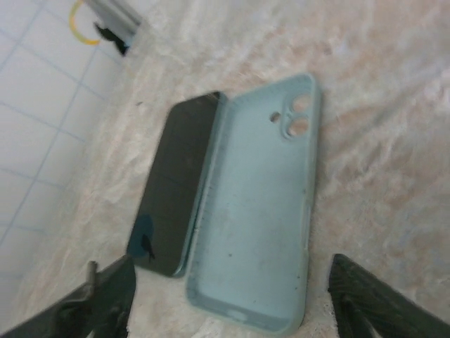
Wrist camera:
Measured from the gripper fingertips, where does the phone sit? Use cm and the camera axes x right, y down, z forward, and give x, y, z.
-4.4, -1.9, 11.5
